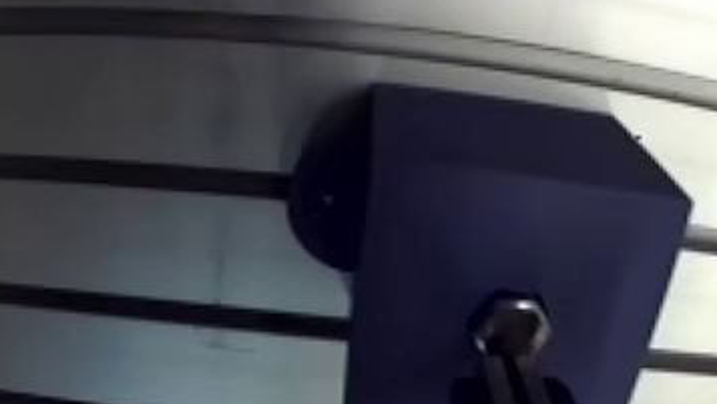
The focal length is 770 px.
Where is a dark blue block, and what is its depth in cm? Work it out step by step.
Pixel: (527, 204)
Edge pixels: (359, 264), (664, 290)
Apparent span = sqrt((664 - 359)^2 + (290 - 264)^2) = 306 px
Physical span ≈ 7.3 cm
Depth = focal length * physical span / apparent span = 770 * 7.3 / 306 = 18.4 cm
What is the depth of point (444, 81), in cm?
22.1
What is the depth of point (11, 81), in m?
0.22
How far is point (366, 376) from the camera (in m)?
0.19
